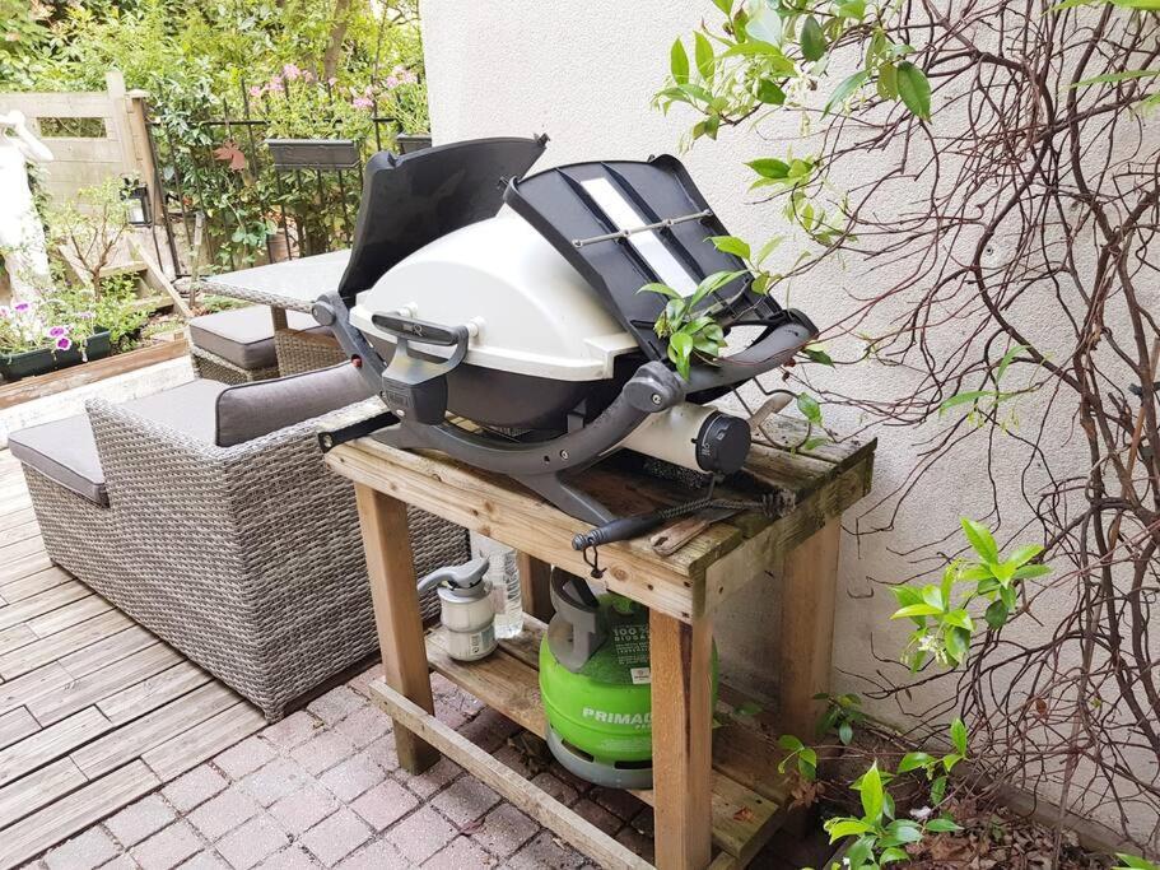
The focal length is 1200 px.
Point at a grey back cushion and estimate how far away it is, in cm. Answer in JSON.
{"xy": [285, 401], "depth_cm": 249.5}
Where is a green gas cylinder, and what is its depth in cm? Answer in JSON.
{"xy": [599, 684], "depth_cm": 203.0}
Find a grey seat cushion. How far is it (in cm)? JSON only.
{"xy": [79, 442], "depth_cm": 303.5}
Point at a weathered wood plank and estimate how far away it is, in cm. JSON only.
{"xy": [397, 613], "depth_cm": 222.7}
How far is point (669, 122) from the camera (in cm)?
217.2
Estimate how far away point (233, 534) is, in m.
2.42
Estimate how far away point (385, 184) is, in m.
1.77
